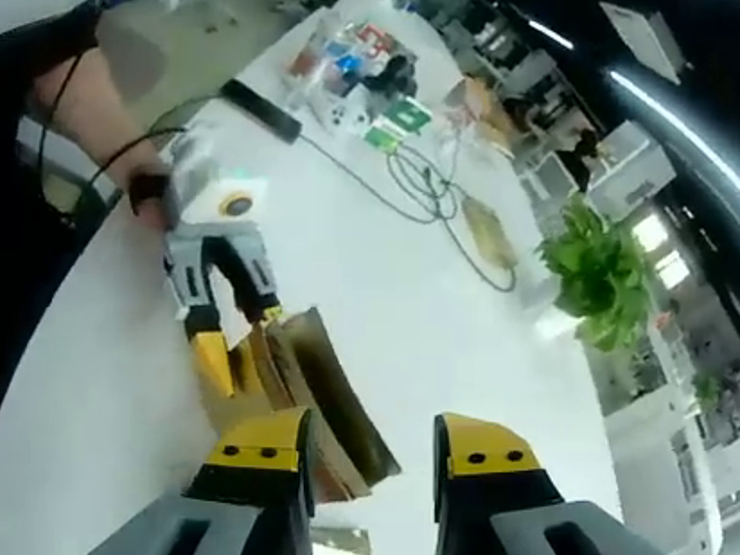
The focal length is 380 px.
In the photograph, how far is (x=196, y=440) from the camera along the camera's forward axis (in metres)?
0.291

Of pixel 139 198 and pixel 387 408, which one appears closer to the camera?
pixel 139 198

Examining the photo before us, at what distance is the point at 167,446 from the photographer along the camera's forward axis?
0.270m

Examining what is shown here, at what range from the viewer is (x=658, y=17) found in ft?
7.042

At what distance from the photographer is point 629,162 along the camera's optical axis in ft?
14.211

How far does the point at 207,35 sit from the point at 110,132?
2.572 metres

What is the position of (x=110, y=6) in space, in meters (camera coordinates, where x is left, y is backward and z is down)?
(1.756, -1.578, -1.693)

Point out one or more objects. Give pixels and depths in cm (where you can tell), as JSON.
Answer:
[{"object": "table", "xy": [387, 275], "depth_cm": 60.5}, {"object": "potted plant", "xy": [597, 279], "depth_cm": 71.5}, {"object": "mask box", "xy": [315, 401]}]

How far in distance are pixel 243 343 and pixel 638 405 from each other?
3359 millimetres

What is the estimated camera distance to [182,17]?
2043 mm

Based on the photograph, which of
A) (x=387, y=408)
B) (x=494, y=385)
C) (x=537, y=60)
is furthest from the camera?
(x=537, y=60)

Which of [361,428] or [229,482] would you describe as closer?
[229,482]

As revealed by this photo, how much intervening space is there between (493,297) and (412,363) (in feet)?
1.178

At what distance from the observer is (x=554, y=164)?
305.7cm

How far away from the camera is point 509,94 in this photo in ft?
17.978

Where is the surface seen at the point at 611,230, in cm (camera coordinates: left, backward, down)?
(-55.1, -74.3, -9.3)

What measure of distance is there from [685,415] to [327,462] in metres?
3.426

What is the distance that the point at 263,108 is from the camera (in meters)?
0.604
